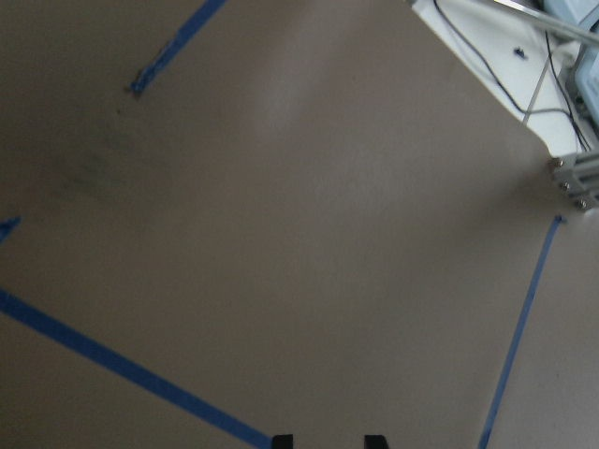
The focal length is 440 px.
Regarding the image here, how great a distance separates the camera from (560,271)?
0.465 meters

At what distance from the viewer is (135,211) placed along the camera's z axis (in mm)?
271

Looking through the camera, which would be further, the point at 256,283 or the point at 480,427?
the point at 480,427

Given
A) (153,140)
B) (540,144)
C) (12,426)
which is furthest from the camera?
(540,144)

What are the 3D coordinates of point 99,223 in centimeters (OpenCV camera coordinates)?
(-12.0, -0.2, 26.1)

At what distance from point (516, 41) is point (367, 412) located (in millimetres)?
617

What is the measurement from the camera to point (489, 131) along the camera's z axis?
444mm

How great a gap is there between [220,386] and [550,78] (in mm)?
707

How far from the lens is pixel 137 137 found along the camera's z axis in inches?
10.97

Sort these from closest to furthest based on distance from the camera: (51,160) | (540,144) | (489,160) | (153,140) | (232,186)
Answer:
1. (51,160)
2. (153,140)
3. (232,186)
4. (489,160)
5. (540,144)

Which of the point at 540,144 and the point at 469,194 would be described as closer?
the point at 469,194

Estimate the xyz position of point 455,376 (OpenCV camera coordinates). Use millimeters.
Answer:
(134, 129, 375)

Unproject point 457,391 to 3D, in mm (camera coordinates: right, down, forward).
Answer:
(135, 141, 374)

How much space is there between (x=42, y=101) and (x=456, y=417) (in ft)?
1.269

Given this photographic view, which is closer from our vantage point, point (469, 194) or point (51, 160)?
point (51, 160)

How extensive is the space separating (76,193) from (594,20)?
856mm

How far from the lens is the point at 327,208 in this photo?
1.111 ft

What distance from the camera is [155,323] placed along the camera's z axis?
268 mm

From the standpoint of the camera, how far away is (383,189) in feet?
1.206

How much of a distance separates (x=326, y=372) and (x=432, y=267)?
0.136 meters

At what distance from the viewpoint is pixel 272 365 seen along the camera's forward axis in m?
0.299

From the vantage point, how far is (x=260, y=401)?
0.292 meters

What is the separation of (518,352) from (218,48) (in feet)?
1.245
